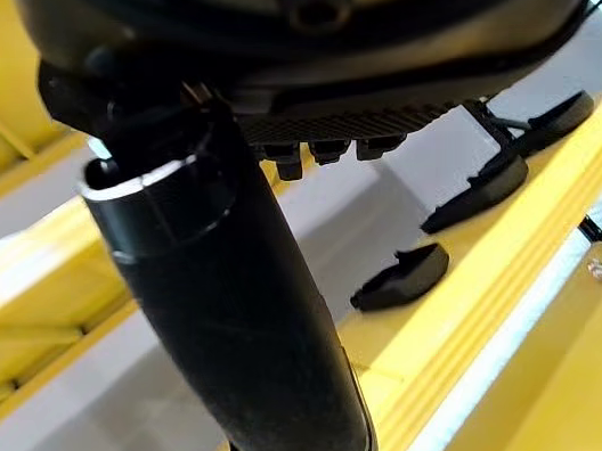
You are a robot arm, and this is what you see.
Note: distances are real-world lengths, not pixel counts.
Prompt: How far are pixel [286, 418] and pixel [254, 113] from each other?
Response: The straight-line distance between pixel [286, 418] and pixel [254, 113] is 0.060 m.

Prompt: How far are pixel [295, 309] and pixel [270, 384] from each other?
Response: The straight-line distance between pixel [295, 309] and pixel [270, 384] is 0.015 m.

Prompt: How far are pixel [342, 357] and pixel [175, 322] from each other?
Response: The straight-line distance between pixel [342, 357] and pixel [175, 322] is 0.039 m.

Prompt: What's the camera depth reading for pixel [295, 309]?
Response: In camera coordinates, pixel [295, 309] has a depth of 0.065 m.

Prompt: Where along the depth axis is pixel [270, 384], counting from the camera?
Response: The distance between the lens and pixel [270, 384] is 0.065 m.

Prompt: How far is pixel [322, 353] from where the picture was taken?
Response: The estimated depth of pixel [322, 353] from the camera is 0.070 m.

